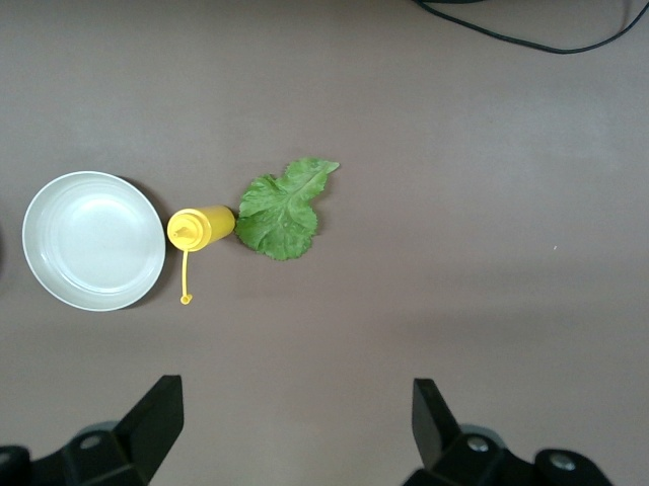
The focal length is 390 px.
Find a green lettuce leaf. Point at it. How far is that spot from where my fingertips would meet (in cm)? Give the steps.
Where the fingertips would meet: pixel (301, 387), depth ~ 16.4 cm
Green lettuce leaf: pixel (278, 222), depth ~ 55.2 cm
Ahead = object depth - fingertip depth = 55.2 - 16.4 = 38.8 cm
Right of the fingertips ~ -5.8 cm
Down from the fingertips ~ -9.1 cm
Total distance = sqrt(ahead**2 + right**2 + down**2) = sqrt(38.8**2 + (-5.8)**2 + (-9.1)**2) = 40.3 cm
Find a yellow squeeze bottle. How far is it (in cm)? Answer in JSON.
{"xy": [193, 228], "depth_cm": 41.6}
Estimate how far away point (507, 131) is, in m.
0.550
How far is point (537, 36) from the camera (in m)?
0.533
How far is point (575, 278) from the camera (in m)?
0.580
